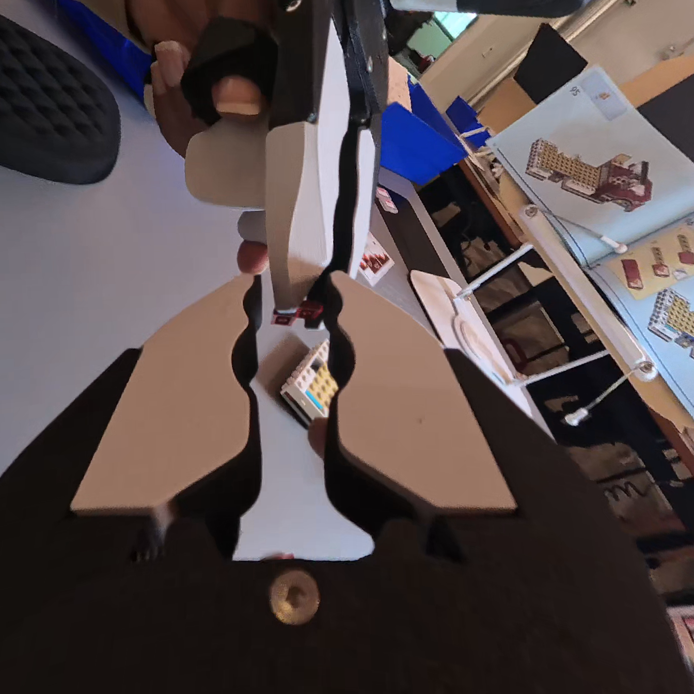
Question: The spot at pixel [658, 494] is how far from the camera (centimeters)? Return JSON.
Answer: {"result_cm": 175.3}

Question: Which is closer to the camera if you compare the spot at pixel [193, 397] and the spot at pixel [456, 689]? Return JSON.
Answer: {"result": "spot at pixel [456, 689]"}

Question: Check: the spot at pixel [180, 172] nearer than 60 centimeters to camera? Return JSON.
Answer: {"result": true}

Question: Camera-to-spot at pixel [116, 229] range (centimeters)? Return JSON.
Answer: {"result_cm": 24.9}

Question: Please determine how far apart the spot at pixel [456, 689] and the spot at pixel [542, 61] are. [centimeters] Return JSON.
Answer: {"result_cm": 232.3}

